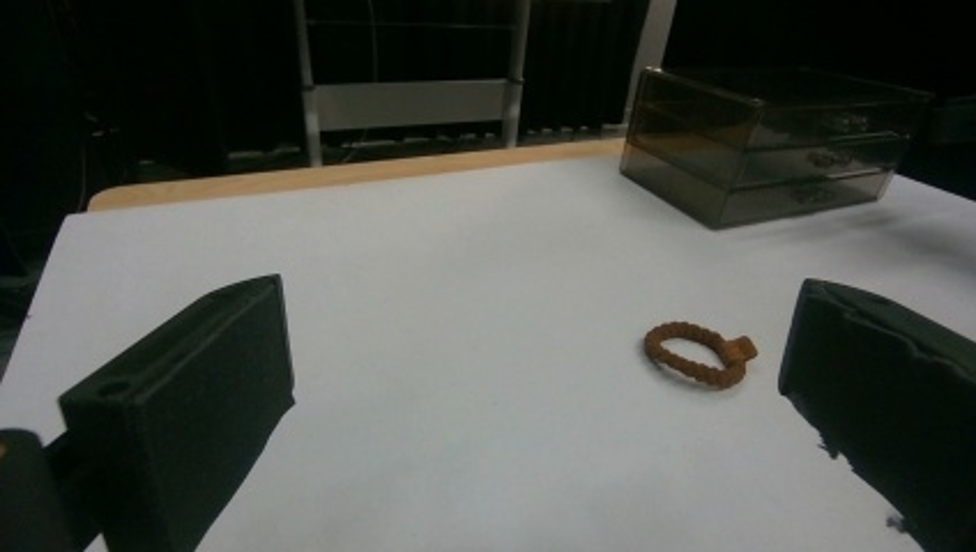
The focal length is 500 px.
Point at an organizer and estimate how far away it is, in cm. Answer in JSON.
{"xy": [760, 143], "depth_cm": 38.4}
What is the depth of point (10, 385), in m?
0.23
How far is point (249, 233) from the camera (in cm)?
35.7
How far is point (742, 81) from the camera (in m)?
0.47
